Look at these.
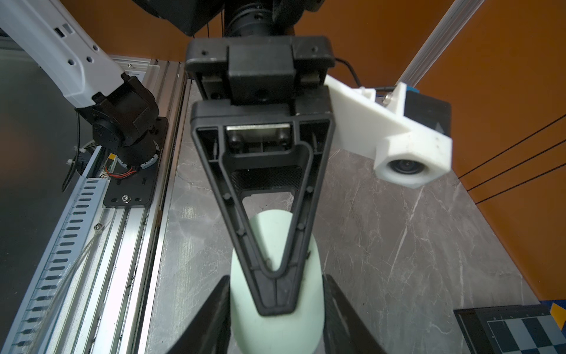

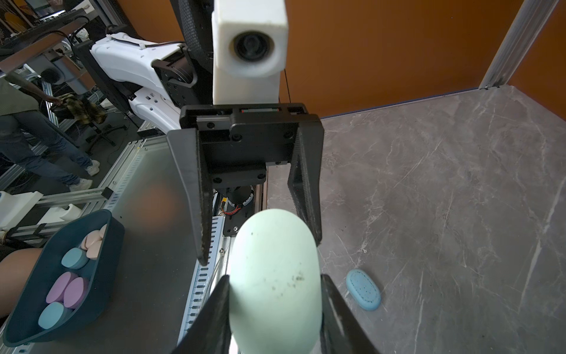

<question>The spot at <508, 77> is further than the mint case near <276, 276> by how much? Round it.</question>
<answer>roughly 50 cm</answer>
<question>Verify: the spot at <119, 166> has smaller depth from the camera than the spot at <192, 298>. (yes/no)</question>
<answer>no</answer>
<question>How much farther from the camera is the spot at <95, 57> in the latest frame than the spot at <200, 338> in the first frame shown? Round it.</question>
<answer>25 cm</answer>
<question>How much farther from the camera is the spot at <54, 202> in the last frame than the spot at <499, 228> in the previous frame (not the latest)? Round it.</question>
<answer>18 cm</answer>
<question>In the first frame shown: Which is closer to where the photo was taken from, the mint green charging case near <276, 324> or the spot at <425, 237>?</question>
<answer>the mint green charging case near <276, 324></answer>
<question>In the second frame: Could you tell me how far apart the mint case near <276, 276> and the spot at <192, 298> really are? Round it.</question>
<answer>roughly 40 cm</answer>
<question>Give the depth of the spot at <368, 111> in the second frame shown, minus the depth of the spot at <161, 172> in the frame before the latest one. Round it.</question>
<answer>24 cm</answer>
